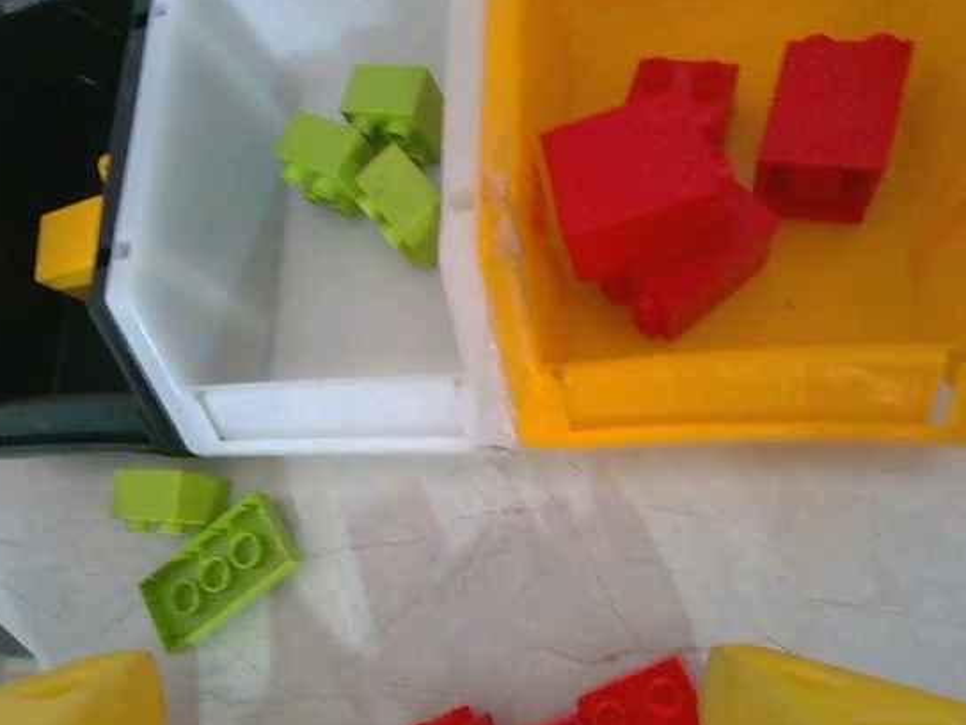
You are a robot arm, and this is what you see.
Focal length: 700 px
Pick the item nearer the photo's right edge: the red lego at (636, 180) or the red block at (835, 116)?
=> The red block
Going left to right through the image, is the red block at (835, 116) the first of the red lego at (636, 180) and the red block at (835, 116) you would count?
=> No
